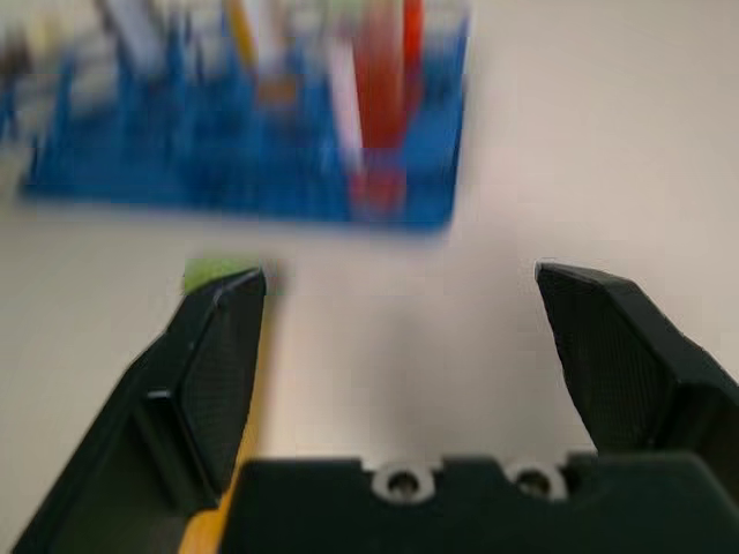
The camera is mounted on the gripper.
Which one's nearer, point (465, 199) or point (443, 337)? Reply in plain English. Answer: Should be point (443, 337).
What's the distance from my viewpoint to point (344, 222)? Answer in m. Reply in plain English. Answer: 0.216m from the camera.
What's the straight distance from point (64, 154) over to point (418, 380)? Answer in m. Reply in plain English. Answer: 0.212m
what is distance of point (418, 380) to the camera
Answer in m. Reply in plain English. Answer: That's 0.177m.
Point (265, 88) — depth? Answer in m. Reply in plain English. Answer: About 0.237m.
Is the gap between the camera and point (251, 359) smaller than 0.07m? Answer: Nope
